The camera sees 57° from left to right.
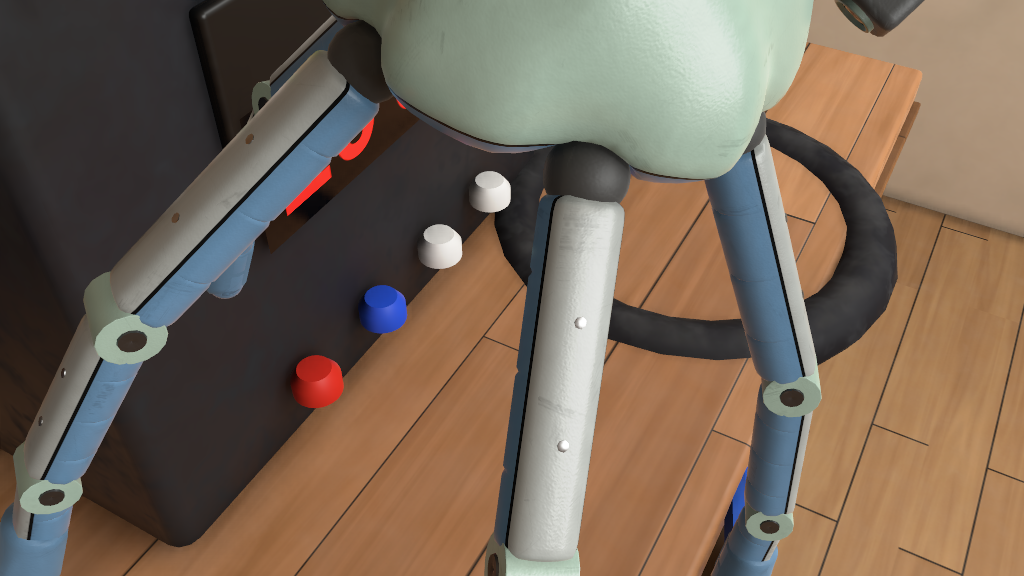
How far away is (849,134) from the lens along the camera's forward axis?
120.0 cm

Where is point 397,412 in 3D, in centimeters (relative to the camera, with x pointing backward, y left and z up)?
(-87.8, 10.6, -11.5)

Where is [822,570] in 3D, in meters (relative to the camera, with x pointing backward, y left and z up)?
(-1.673, -0.546, -0.497)

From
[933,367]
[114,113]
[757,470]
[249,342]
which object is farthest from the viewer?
[933,367]

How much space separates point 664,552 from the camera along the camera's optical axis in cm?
77.4

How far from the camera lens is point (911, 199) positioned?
7.873 ft

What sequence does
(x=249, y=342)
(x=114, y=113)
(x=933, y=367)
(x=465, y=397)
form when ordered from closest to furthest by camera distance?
1. (x=114, y=113)
2. (x=249, y=342)
3. (x=465, y=397)
4. (x=933, y=367)

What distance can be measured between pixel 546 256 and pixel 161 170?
1.639ft

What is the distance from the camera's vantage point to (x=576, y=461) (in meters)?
0.16

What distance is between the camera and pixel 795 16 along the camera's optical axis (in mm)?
172

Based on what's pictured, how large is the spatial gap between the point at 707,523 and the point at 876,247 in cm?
40.6

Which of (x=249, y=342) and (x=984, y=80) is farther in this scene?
(x=984, y=80)

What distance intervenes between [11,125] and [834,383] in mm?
1778

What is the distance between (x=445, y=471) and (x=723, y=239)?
0.66 metres

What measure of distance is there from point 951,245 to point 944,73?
1.362 feet

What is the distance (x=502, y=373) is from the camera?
91.2 centimetres

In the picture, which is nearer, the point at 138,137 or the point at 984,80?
the point at 138,137

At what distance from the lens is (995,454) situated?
1.85 m

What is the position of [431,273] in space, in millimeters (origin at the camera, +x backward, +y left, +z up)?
(-1002, 85, 15)

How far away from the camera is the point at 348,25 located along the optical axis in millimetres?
171

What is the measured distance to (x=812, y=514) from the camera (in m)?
1.75

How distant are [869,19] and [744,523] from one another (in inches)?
5.33
